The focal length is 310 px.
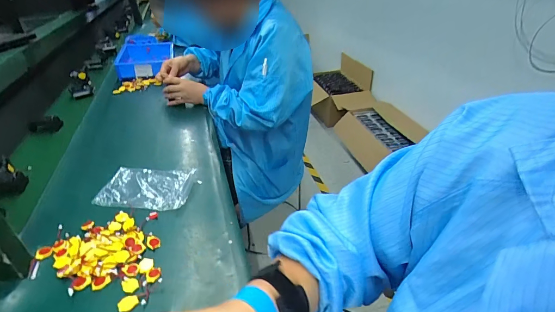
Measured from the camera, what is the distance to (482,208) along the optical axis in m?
0.227

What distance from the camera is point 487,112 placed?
0.258 meters

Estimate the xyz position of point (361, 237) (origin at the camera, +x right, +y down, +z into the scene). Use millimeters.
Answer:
(90, 87, 332)

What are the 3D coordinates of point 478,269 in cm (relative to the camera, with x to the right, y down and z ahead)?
(14.6, 8.3, 22.5)

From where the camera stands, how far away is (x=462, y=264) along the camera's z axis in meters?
0.232

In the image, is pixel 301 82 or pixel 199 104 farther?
pixel 199 104

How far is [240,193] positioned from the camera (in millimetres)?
1116

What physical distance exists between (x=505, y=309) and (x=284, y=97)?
74.7cm

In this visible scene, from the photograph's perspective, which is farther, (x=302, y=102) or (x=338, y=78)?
(x=338, y=78)

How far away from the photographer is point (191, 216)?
572 millimetres

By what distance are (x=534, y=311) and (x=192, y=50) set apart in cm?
115.0

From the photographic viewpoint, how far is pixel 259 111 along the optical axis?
0.885 metres

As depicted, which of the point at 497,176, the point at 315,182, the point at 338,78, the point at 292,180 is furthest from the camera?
the point at 338,78

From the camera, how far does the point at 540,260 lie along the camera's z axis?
0.597 feet

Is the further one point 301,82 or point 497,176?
point 301,82

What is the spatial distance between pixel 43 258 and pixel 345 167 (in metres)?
1.586

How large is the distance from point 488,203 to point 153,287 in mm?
425

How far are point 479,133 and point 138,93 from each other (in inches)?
44.09

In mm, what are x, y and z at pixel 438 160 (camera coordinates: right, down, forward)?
(141, 4, 271)

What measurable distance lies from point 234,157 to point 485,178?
87.9 centimetres

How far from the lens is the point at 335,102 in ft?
7.166

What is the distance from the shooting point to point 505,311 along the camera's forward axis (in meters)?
0.185

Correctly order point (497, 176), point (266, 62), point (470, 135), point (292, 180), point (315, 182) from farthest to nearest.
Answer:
point (315, 182)
point (292, 180)
point (266, 62)
point (470, 135)
point (497, 176)
